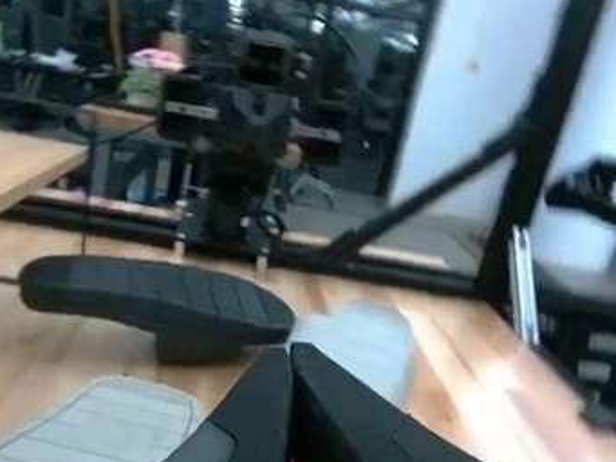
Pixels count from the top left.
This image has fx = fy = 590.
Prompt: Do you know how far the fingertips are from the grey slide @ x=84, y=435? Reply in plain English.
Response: Right now, the grey slide @ x=84, y=435 is 0.210 meters from the gripper tips.

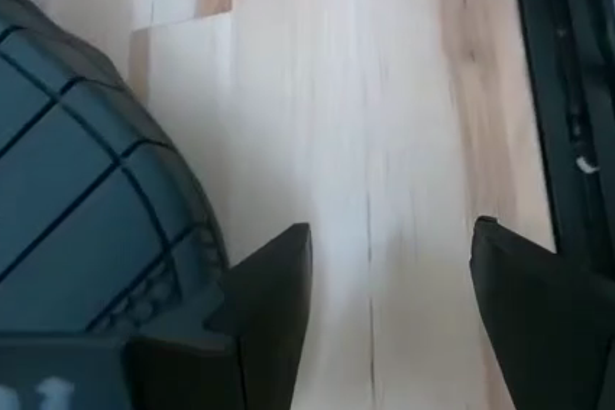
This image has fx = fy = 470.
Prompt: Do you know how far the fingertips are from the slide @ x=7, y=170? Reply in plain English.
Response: Right now, the slide @ x=7, y=170 is 0.100 meters from the gripper tips.

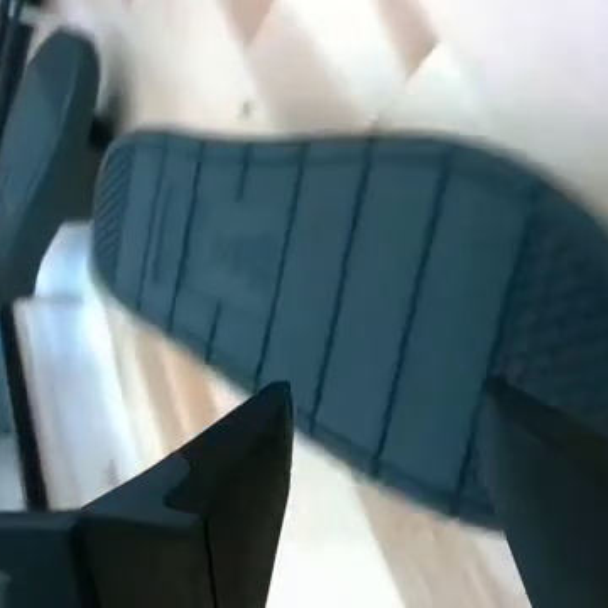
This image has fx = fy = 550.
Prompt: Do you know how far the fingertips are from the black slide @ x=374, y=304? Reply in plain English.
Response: Right now, the black slide @ x=374, y=304 is 0.058 meters from the gripper tips.

